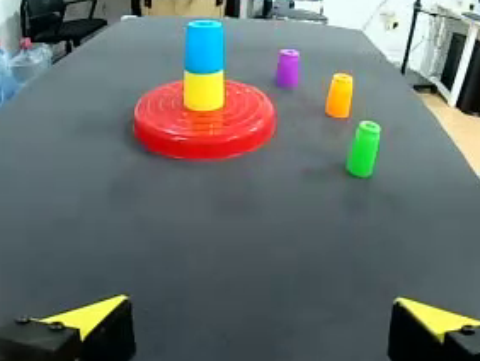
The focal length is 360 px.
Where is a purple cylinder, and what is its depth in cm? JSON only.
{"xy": [286, 58], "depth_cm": 52.3}
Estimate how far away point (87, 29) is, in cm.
231.2
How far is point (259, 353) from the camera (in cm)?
20.1
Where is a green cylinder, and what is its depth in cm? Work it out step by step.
Location: (366, 140)
Edge pixels: (357, 175), (371, 121)
Apparent size = sqrt((371 - 357)**2 + (175 - 121)**2) = 56 px
Physical size ~ 5.8 cm
Distance = focal length * physical size / apparent size = 360 * 5.8 / 56 = 37.3 cm
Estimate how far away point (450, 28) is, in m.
2.783
